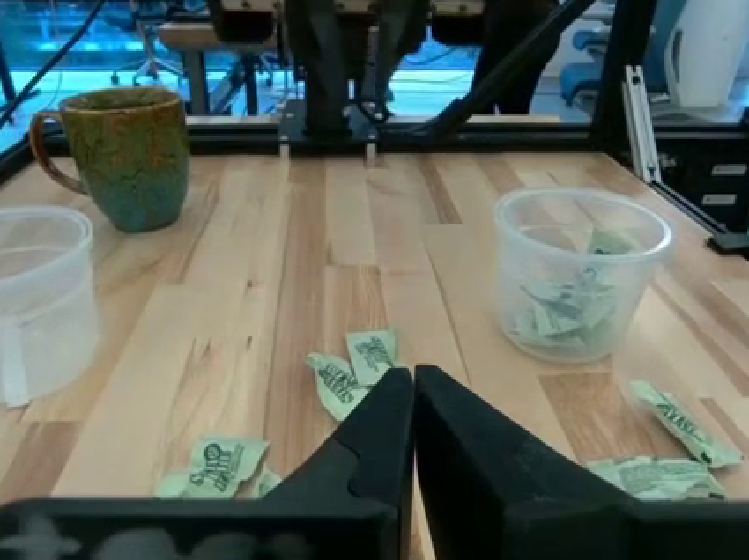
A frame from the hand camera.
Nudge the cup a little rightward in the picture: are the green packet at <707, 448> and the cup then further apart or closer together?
Closer together

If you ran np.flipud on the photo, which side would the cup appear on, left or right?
Left

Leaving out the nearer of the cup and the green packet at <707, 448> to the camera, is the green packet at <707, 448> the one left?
No

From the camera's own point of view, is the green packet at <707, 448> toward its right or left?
Right

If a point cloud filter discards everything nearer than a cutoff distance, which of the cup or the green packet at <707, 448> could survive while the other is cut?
The cup

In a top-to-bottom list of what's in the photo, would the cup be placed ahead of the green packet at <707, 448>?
Yes

